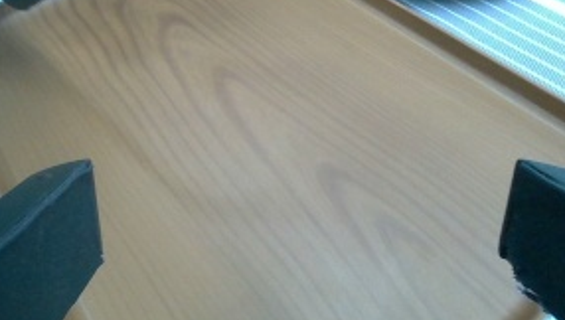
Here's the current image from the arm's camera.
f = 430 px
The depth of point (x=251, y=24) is 29.9 cm.
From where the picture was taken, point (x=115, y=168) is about 23.5 cm away.
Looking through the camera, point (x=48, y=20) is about 31.2 cm away.
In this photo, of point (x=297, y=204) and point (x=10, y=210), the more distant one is point (x=297, y=204).
